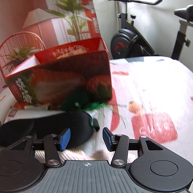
The nearer to the camera, of the exercise bike near (142, 38) and the box near (62, 77), is the box.
The nearer to the camera, of pixel (163, 62) and pixel (137, 91), is pixel (137, 91).
The nearer to the camera, of pixel (171, 125) and pixel (142, 71), is pixel (171, 125).
The nearer to the camera, of pixel (20, 51) and pixel (166, 67), is pixel (166, 67).
The estimated distance from the box near (62, 77) to the exercise bike near (142, 38) is 93.3 cm.
The distance from the camera to pixel (20, 21) comes out to 55.2 cm.
